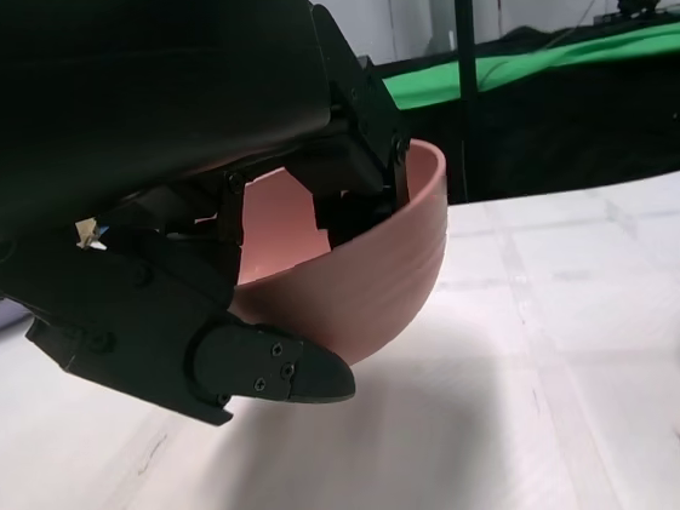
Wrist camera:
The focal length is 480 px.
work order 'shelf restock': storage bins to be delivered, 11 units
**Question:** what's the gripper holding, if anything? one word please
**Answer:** bowl

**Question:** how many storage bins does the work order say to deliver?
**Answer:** the work order says to deliver 11 units.

**Question:** How far is the bowl seen at (358,267) from where the picture was taken (centimeters)?
**Answer:** 12.5 centimeters

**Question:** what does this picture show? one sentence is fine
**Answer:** a black robot gripper holds a pink bowl tilted above a white surface, with some green cloth in the background.

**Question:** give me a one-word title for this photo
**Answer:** gripping

